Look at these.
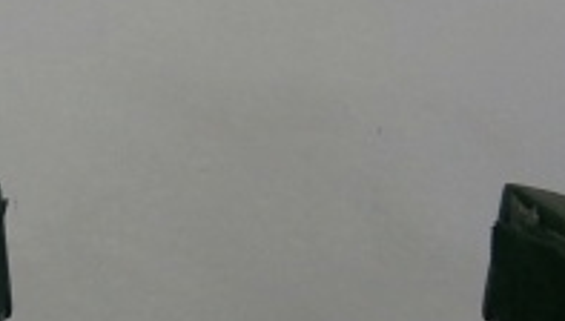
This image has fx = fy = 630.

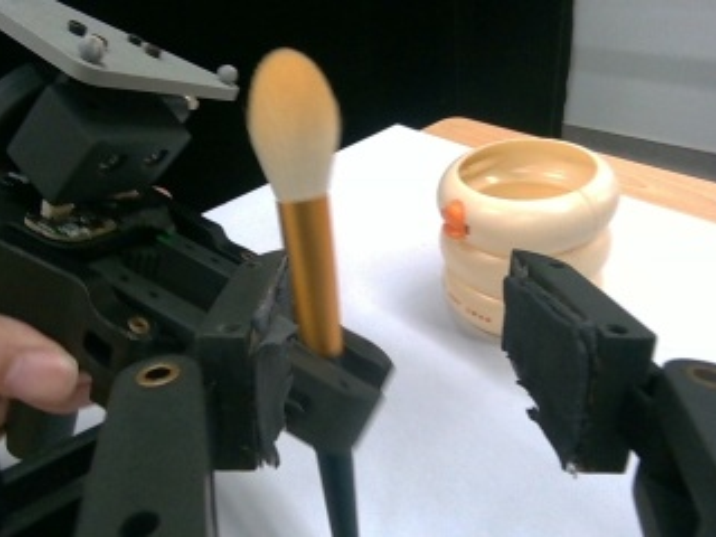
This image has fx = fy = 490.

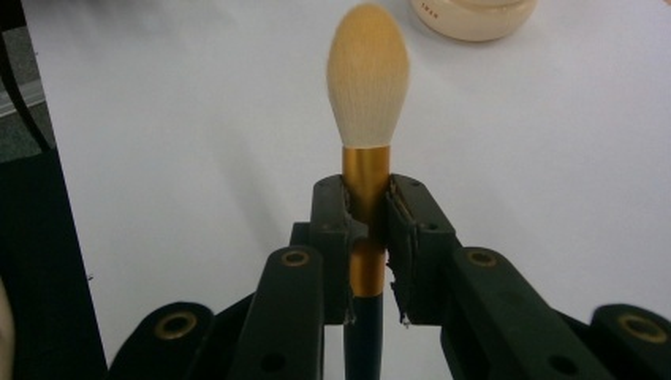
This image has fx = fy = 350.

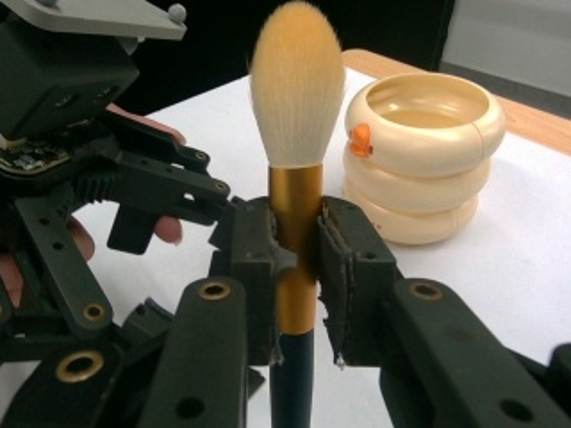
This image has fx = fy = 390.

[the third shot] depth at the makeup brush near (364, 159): 3.4 inches
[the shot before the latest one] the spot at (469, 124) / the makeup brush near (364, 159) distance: 7.3 inches
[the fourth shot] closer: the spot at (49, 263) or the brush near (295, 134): the brush near (295, 134)
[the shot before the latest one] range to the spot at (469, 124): 9.7 inches
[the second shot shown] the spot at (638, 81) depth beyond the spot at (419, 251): 46.1 inches
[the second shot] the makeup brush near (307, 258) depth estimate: 5.0 inches
